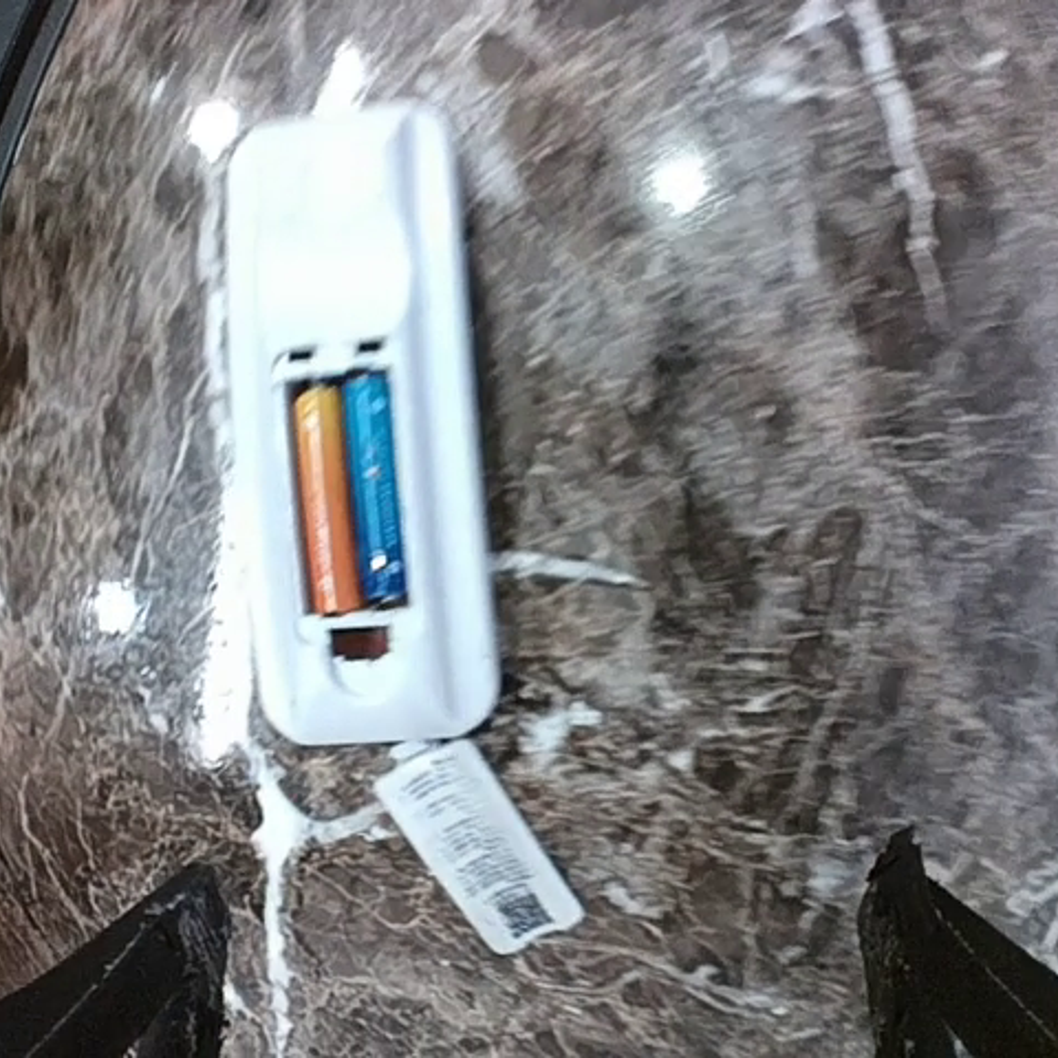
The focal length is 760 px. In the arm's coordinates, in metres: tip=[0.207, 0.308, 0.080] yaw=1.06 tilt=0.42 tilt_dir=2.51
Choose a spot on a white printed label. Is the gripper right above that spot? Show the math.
White printed label: pixel (446, 803)
Spot straight below the gripper: (529, 758)
Error right in the picture: about -0.018 m
Error up in the picture: about -0.008 m
Picture right, in the arm's axes = (cos(yaw), sin(yaw)) = (cos(1.06), sin(1.06)) = (0.489, 0.872)
Picture up, in the arm's axes = (-sin(yaw), cos(yaw)) = (-0.872, 0.489)
Move = error right * picture right + error up * picture up = -0.018 * (0.489, 0.872) + (-0.008) * (-0.872, 0.489) = (-0.002, -0.020) m
New position = tip + move = (0.207, 0.308) + (-0.002, -0.020) = (0.205, 0.288) m
Length of the move = sqrt((-0.002)^2 + (-0.020)^2) = 0.02010 m
Lined up (within 0.02 m)? 0.02010 >= 0.02, so no
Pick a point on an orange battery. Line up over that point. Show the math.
Orange battery: pixel (325, 494)
Spot straight below the gripper: (529, 758)
Error right in the picture: about -0.039 m
Error up in the picture: about 0.057 m
Picture right, in the arm's axes = (cos(yaw), sin(yaw)) = (cos(1.06), sin(1.06)) = (0.489, 0.872)
Picture up, in the arm's axes = (-sin(yaw), cos(yaw)) = (-0.872, 0.489)
Move = error right * picture right + error up * picture up = -0.039 * (0.489, 0.872) + 0.057 * (-0.872, 0.489) = (-0.069, -0.006) m
New position = tip + move = (0.207, 0.308) + (-0.069, -0.006) = (0.138, 0.302) m
Length of the move = sqrt((-0.069)^2 + (-0.006)^2) = 0.069 m
Lined up to begin with (within 0.02 m)? 0.069 >= 0.02, so no
